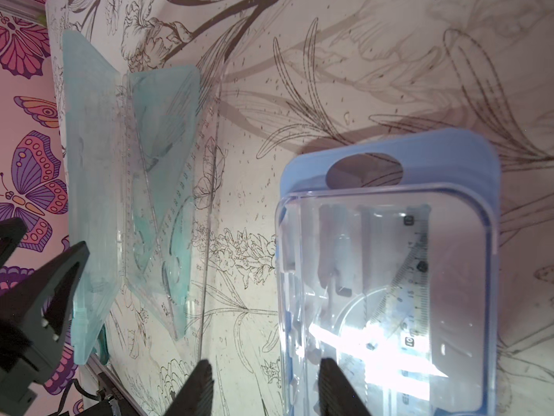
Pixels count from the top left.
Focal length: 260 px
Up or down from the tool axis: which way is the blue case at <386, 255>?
Up.
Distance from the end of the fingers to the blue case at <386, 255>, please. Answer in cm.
7.4 cm.
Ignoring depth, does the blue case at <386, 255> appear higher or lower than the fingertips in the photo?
Higher.
